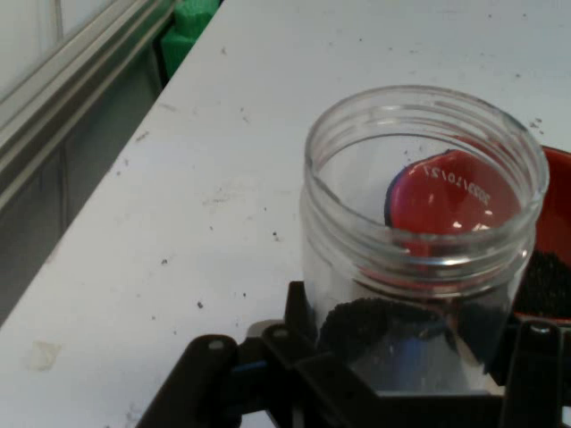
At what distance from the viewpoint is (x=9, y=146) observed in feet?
1.754

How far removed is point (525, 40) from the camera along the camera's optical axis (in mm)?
607

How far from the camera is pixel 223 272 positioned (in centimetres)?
37.4

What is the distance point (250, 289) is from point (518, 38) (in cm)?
45.3

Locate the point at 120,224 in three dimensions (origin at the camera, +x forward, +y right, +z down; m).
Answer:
(0.415, -0.126, 0.008)

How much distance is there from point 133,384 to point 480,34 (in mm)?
535

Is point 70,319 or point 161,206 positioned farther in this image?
point 161,206

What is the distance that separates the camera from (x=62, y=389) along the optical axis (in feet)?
1.032

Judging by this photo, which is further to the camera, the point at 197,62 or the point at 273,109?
the point at 197,62

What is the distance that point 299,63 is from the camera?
59.6 cm

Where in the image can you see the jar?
[419, 257]

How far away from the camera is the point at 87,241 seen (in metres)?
0.404

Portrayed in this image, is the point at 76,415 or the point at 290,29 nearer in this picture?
the point at 76,415

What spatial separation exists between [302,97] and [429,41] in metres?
0.184

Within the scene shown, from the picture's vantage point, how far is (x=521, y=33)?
0.621m

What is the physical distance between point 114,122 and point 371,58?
1.505ft

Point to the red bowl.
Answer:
(558, 179)

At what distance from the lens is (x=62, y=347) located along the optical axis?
33.6 cm

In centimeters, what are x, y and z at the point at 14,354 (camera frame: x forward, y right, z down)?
(33.4, -16.6, 8.6)
